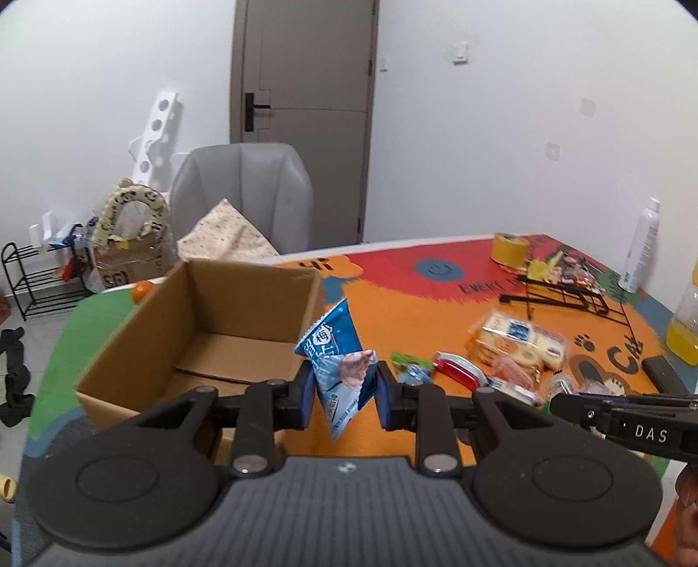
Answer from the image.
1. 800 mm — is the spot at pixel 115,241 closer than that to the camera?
no
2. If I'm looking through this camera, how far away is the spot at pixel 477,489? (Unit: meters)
about 0.050 m
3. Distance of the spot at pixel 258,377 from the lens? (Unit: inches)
about 12.7 in
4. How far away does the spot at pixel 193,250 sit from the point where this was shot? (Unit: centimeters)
about 92.9 cm
